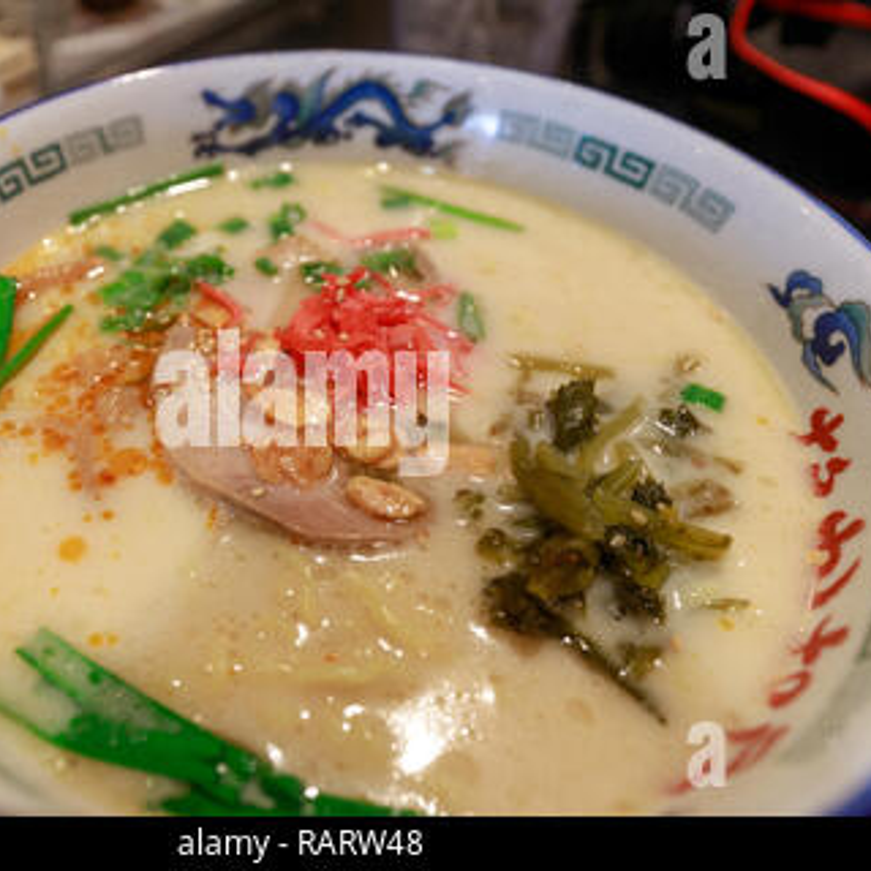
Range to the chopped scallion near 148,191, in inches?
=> Maybe 10.2 inches.
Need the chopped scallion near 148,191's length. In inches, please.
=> That's around 1.5 inches.
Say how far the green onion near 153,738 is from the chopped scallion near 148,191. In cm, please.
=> Close to 13.5 centimetres.
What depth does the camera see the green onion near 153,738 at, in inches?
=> Estimated at 6.6 inches.
